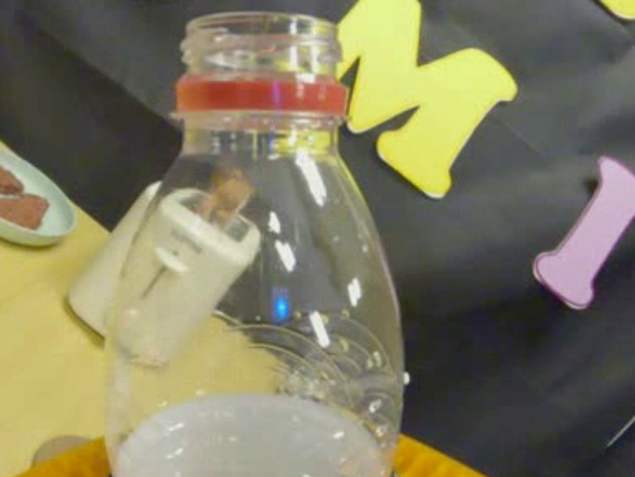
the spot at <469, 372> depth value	36.6 in.
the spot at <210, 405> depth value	3.6 in.
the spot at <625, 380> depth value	38.7 in.
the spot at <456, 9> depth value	33.3 in.
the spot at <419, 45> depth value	33.0 in.
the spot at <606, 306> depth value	37.3 in.
